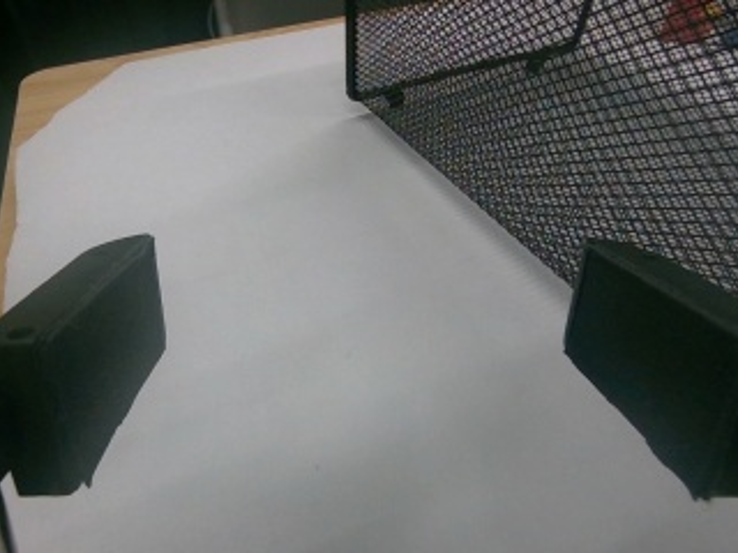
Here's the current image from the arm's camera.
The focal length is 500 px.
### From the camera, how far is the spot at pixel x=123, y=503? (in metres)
~0.129 m

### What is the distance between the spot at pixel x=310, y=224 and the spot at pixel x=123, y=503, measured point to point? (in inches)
~5.1 in

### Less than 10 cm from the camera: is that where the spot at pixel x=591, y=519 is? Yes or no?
no

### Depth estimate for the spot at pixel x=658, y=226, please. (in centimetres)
~21.8 cm

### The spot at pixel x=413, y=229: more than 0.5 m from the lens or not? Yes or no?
no

